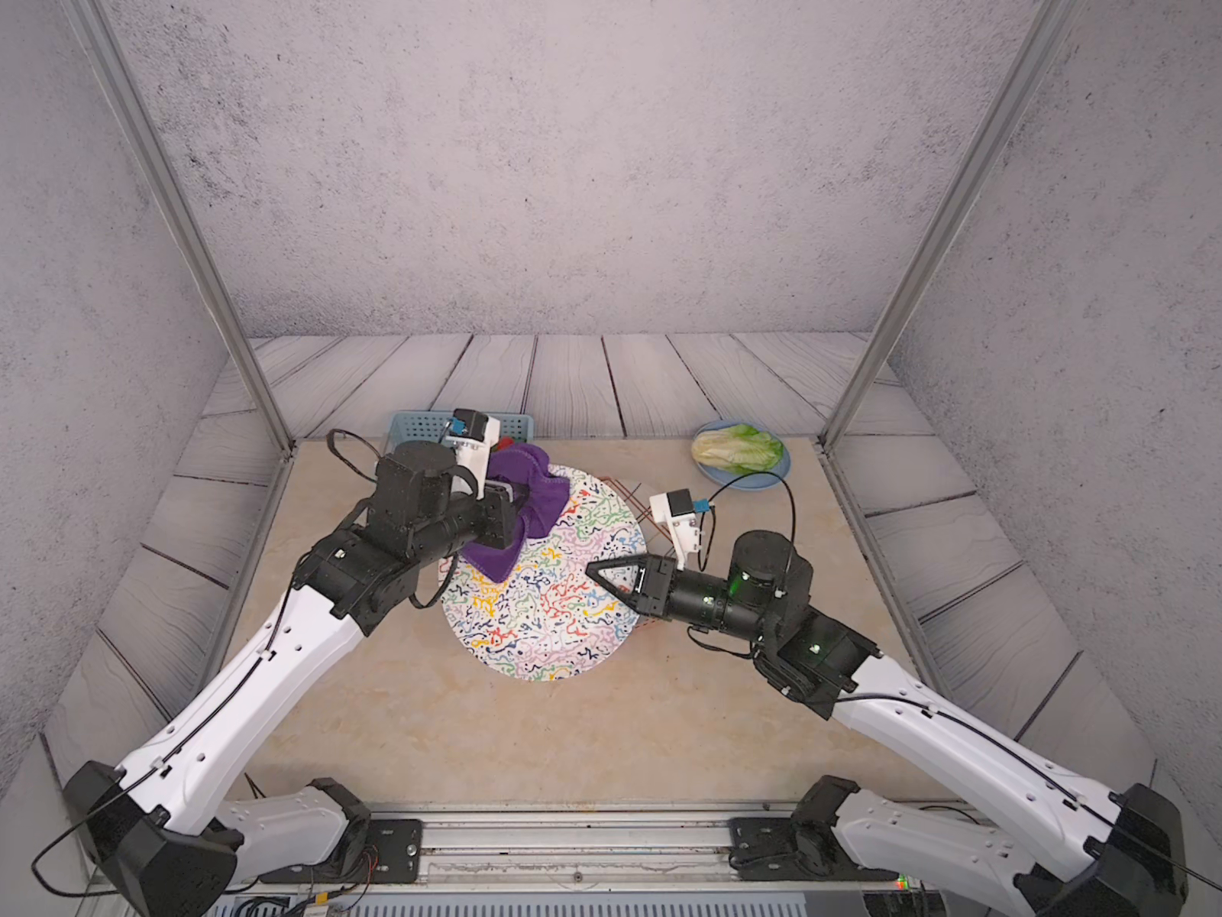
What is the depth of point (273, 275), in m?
0.991
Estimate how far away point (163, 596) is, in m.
0.848
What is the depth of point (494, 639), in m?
0.678
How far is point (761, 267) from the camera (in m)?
0.982
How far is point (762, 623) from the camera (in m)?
0.572
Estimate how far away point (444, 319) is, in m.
1.057
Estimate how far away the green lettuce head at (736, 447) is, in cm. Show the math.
Physical span ≈ 17.6 cm
Opposite edges: (693, 436), (780, 458)
Span in pixels = √((780 - 693)² + (458 - 436)²) = 90 px
Focal length ≈ 580 px
Distance from the camera = focal length × physical span / span in pixels = 580 × 17.6 / 90 = 113.4 cm
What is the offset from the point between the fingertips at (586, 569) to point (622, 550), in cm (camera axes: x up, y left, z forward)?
2.2, -4.3, 0.0
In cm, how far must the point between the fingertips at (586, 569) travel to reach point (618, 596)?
5.3
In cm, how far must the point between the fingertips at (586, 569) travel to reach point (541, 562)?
5.5
